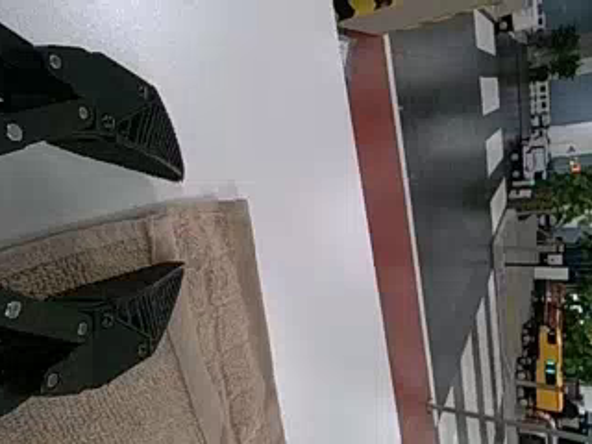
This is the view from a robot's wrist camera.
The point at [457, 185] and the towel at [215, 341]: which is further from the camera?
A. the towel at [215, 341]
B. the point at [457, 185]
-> B
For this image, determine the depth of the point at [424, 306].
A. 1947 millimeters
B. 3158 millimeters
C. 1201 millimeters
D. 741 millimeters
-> B
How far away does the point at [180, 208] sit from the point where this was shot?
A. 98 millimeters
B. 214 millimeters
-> B
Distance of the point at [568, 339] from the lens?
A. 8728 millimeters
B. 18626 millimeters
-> A
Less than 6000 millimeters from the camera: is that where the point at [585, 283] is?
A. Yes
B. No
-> B
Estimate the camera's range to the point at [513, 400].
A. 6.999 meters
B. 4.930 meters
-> A
